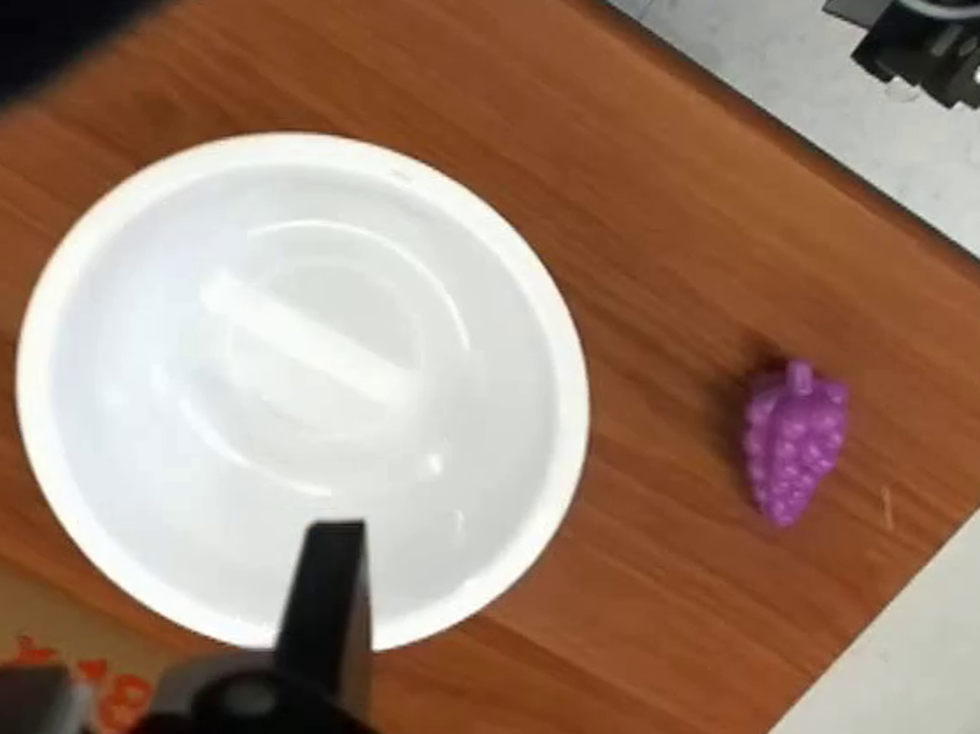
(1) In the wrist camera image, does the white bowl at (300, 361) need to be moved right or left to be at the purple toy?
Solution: right
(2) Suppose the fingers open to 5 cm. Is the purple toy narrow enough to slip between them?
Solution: yes
